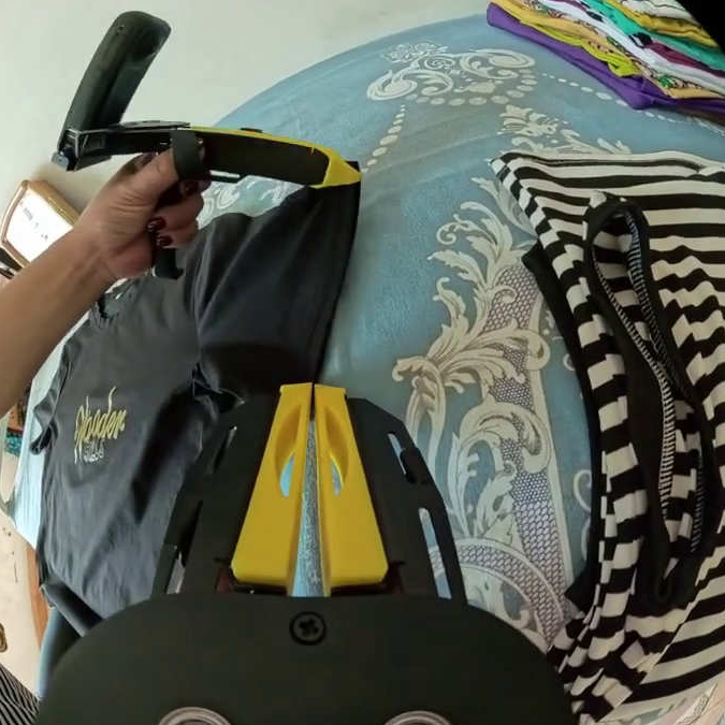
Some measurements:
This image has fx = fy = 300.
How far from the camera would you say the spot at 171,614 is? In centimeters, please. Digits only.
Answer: 3.4
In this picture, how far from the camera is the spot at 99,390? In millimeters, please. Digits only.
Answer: 364
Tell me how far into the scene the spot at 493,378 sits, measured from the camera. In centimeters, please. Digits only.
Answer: 16.8
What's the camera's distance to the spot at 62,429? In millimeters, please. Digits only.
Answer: 402
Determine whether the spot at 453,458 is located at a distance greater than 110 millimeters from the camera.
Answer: Yes.
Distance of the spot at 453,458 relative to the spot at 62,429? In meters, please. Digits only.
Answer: 0.705
